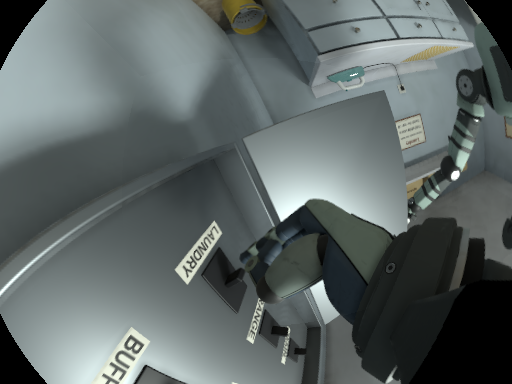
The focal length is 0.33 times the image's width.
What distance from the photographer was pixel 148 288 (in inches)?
3.52

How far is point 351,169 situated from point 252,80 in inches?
53.98

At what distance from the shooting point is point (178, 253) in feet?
0.419

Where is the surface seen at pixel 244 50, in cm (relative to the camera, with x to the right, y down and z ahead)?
(-10.2, -126.0, 115.3)

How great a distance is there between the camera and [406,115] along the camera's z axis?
1.017m

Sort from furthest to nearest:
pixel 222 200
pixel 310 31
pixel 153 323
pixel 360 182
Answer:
1. pixel 310 31
2. pixel 360 182
3. pixel 222 200
4. pixel 153 323

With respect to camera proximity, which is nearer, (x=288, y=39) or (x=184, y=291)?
(x=184, y=291)

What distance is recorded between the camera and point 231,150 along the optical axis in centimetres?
21.8

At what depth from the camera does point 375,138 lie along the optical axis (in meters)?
0.272

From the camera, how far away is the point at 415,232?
38 millimetres

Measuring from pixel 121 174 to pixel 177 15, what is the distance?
26.94 inches

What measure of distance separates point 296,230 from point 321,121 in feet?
0.631

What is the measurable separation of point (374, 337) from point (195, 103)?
0.411 m

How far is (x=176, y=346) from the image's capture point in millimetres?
82

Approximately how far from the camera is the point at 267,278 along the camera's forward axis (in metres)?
0.082

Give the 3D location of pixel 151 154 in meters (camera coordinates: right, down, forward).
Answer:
(-0.134, -0.048, 0.187)

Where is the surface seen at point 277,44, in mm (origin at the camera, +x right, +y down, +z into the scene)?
(185, -1270, 1077)

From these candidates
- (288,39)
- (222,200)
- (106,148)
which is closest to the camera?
(106,148)

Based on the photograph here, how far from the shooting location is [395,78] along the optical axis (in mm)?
918

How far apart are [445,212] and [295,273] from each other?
211.9cm

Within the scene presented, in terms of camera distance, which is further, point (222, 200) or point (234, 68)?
point (234, 68)

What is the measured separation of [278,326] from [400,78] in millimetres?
1904
